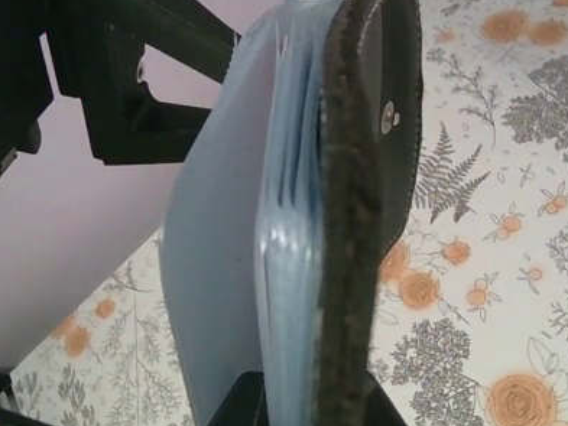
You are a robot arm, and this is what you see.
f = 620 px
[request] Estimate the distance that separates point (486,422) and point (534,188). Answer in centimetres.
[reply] Approximately 17.0 centimetres.
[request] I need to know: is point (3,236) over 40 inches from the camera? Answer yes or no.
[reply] no
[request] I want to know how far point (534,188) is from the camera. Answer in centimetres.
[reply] Estimated at 45.0 centimetres.
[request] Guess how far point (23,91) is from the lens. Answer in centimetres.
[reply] 16.3 centimetres.
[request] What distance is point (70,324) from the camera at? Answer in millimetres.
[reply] Looks like 604 millimetres.
